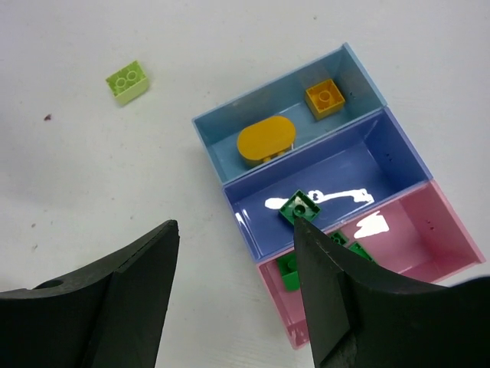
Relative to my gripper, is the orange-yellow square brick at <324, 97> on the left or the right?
right
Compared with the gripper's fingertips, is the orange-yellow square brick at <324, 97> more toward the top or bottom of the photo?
top
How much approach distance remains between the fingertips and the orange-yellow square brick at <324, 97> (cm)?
21.2
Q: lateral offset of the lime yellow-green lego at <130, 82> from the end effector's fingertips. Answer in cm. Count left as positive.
13.8
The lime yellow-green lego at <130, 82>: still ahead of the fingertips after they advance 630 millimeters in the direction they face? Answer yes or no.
no
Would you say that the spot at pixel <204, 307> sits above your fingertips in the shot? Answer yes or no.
no
